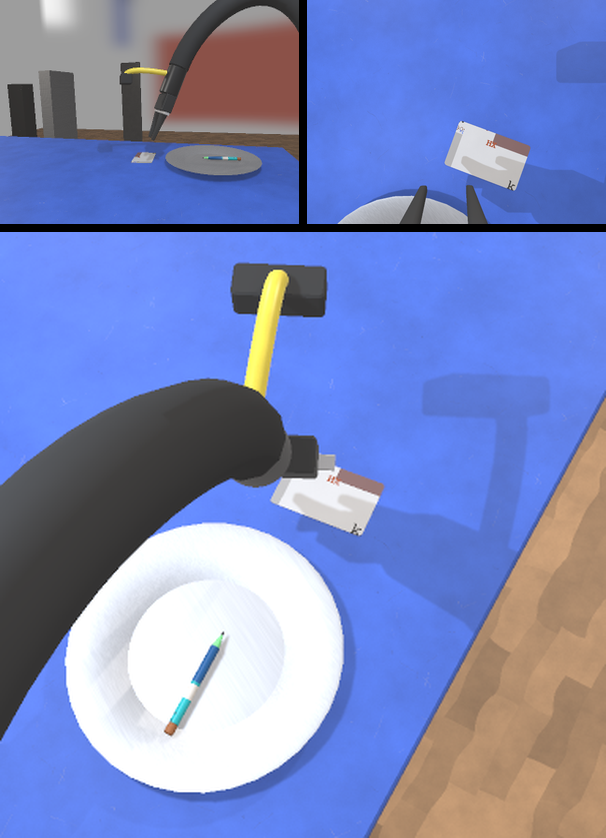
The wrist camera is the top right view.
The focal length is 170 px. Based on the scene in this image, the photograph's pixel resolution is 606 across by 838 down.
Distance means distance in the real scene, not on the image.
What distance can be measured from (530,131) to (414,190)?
0.150 m

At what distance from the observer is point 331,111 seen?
0.652 feet

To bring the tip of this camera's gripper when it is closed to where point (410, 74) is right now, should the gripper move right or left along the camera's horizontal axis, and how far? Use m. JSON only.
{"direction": "left", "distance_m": 0.046}

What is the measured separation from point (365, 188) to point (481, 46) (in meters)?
0.215

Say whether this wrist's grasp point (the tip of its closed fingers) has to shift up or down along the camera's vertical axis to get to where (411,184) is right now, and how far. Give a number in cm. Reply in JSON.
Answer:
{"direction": "down", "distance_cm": 2.4}

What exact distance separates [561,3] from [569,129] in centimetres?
14.6

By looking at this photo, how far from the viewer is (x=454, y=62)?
0.641ft

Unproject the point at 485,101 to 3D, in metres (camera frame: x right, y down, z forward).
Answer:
(0.034, -0.012, 0.193)

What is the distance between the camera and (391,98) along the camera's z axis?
19.7 cm

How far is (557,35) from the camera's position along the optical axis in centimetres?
19.2

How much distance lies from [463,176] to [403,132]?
0.282ft

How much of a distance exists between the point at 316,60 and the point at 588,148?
33.4cm

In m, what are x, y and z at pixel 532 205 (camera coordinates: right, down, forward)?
(0.086, 0.106, 0.187)

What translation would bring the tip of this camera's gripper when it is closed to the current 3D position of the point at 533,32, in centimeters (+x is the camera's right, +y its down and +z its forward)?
(9.7, -15.3, 6.1)

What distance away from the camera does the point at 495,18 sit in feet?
0.640

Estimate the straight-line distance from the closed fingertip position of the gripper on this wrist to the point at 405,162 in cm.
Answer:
8.1

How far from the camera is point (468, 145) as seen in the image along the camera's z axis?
19.1 cm

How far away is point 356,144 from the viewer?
7.74 inches

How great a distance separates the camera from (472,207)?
0.362 ft

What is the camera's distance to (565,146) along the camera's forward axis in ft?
0.617

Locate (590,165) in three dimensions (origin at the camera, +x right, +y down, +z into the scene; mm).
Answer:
(150, 60, 186)

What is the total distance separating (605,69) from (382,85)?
0.844 feet
